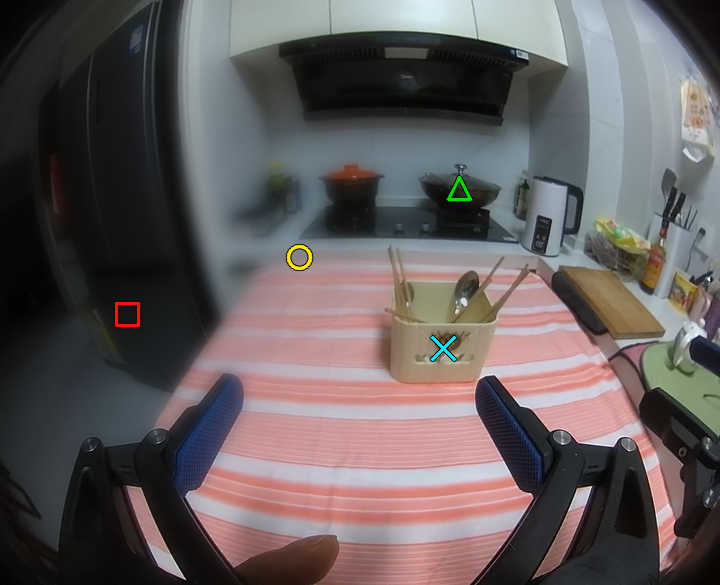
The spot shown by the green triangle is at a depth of 83.2 cm.
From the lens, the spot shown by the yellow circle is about 82.3 cm away.
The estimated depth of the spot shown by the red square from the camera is 99.2 cm.
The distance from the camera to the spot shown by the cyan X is 39.4 cm.
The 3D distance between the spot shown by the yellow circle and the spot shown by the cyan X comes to 56.1 cm.
